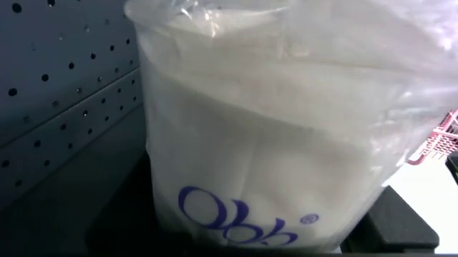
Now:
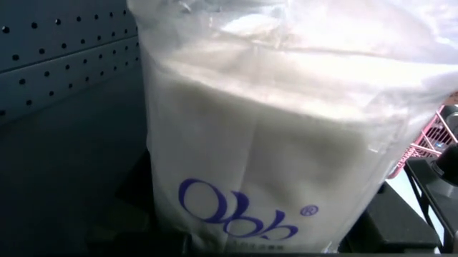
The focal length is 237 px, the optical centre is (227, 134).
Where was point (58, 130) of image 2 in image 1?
[105, 175]
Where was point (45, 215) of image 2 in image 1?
out of view
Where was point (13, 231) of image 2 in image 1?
out of view
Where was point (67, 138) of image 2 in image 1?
[117, 185]
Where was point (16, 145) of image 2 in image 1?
[68, 200]
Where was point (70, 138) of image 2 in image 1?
[119, 184]
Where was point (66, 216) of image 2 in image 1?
out of view
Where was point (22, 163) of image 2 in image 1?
[79, 223]
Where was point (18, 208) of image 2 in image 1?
out of view
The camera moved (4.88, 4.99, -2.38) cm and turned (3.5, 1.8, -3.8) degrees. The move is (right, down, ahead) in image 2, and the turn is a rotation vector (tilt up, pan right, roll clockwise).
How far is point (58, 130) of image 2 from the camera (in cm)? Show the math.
In image 1: (105, 175)
Lens distortion: small
Corrected for the turn = (105, 175) rotated by (-3.5, -1.8, 3.8) degrees = (91, 182)
Shift in y = 182 - 130 = 52 px
Pixels from centre = 182 - 134 = 48 px
Depth = (focal length · move down - pixels from centre · move ahead) / shift = (237 · 4.99 - 48 · (-2.38)) / 52 = (1182.63 - (-114.24)) / 52 = 1296.87 / 52 = 24.9 cm
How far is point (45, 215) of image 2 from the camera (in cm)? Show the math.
In image 1: out of view, so can't triangulate
Depth ≈ 18.0 cm
